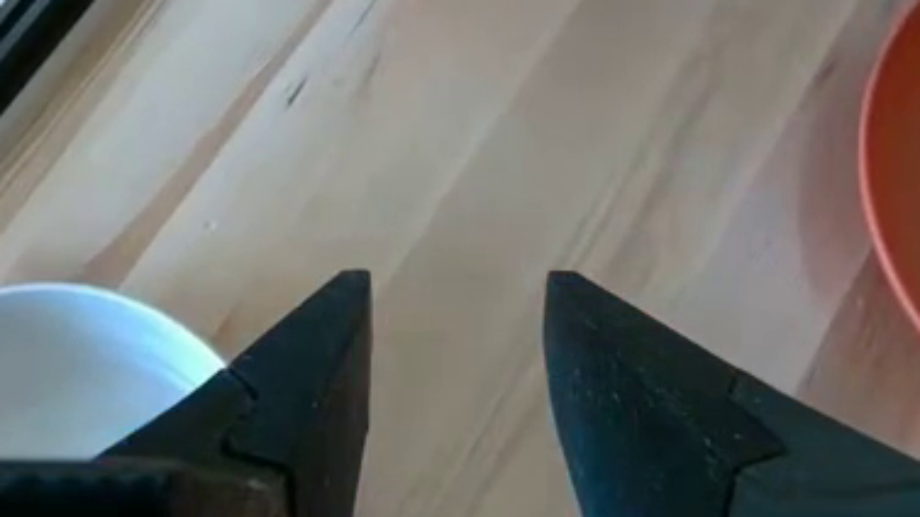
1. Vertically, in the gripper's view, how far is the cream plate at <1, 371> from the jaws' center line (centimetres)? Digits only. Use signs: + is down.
12.2
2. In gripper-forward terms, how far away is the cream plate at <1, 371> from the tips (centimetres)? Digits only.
16.2
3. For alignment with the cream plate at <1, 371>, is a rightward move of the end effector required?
No.
